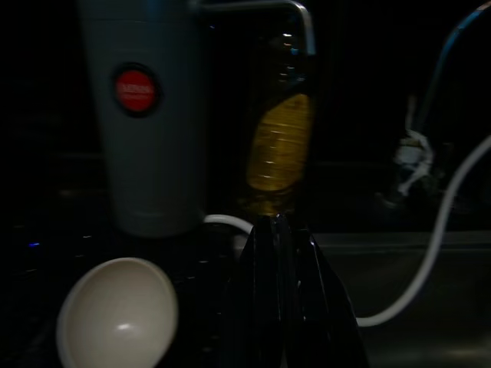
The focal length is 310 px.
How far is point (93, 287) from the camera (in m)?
0.201
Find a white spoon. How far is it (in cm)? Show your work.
Position in the image: (116, 311)
Edges: (60, 312), (178, 312)
Size in pixels = 178 − 60 = 118 px
Physical size ≈ 7.2 cm
Depth = focal length × physical size ÷ size in pixels = 310 × 7.2 ÷ 118 = 18.9 cm
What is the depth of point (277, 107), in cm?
37.8
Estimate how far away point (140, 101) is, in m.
0.270
